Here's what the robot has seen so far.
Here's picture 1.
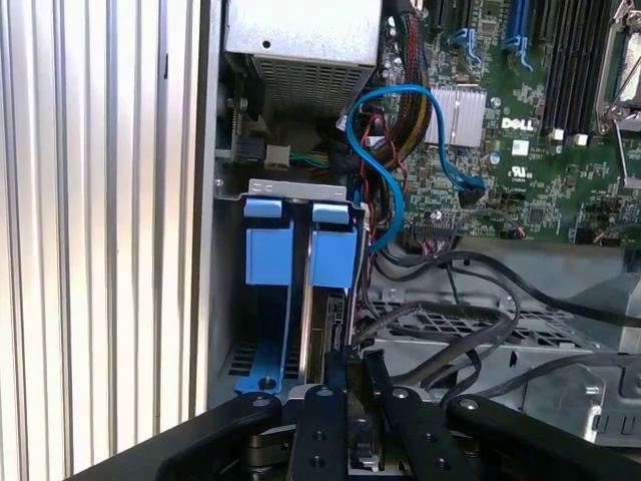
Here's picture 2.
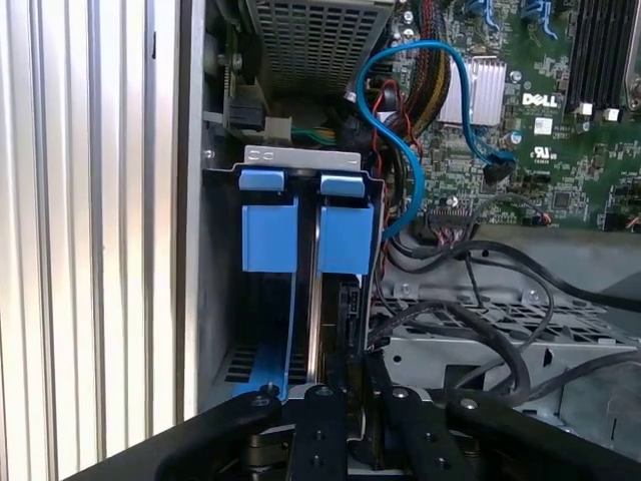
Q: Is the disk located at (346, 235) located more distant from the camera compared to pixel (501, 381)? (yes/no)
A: no
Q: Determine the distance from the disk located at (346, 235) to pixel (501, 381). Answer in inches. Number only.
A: 5.9
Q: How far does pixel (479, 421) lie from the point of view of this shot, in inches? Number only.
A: 3.6
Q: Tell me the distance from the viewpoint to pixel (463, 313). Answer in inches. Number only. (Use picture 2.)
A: 10.1
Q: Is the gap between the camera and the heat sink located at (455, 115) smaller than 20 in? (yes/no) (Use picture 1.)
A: yes
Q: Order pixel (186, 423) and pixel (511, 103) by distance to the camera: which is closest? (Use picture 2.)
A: pixel (186, 423)
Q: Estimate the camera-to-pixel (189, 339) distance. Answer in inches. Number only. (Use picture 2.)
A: 5.7
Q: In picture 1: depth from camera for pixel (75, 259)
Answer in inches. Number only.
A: 12.7
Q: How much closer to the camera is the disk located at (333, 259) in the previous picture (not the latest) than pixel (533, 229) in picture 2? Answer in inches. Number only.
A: 5.2
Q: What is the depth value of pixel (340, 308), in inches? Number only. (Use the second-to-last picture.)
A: 7.6
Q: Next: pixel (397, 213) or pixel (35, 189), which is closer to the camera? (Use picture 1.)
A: pixel (397, 213)
